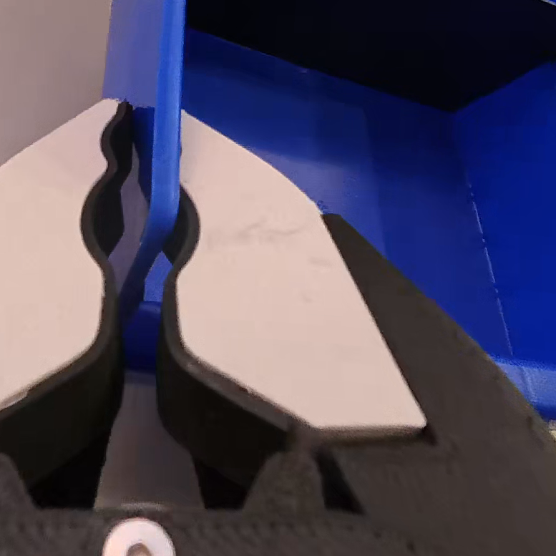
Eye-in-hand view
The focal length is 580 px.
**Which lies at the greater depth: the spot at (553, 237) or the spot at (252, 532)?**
The spot at (553, 237)

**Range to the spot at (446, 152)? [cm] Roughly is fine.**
Approx. 30 cm

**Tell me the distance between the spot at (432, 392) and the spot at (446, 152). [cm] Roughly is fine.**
Approx. 24 cm

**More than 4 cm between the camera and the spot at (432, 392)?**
Yes

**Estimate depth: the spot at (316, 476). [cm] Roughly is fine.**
Approx. 7 cm

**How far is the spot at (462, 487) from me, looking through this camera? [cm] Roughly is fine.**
Approx. 7 cm

